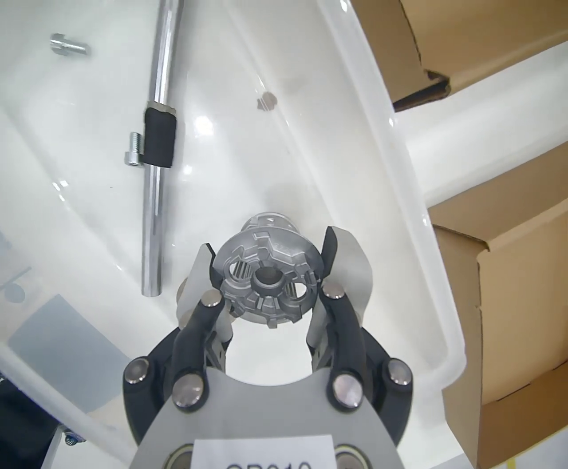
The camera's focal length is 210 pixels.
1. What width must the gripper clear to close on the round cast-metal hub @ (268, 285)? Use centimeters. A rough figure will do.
I'd put it at 5 cm.
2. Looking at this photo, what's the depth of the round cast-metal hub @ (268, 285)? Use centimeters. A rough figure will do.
11 cm from the camera.
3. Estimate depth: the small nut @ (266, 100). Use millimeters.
Estimated at 146 mm.
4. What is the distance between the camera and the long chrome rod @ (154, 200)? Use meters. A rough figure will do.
Close to 0.15 m.
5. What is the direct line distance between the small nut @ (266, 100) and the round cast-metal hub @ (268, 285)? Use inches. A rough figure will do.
5 in or so.
